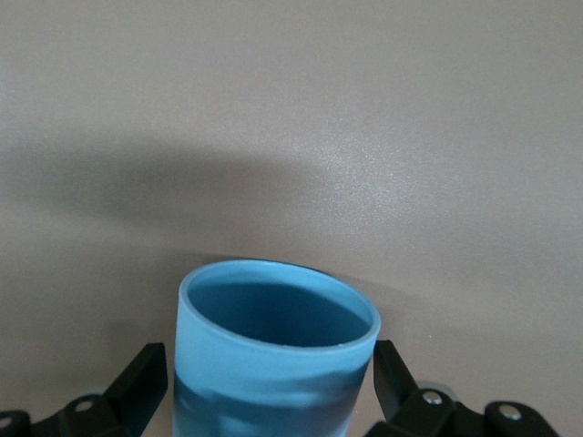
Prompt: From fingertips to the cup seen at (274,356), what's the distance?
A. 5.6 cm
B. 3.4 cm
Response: A

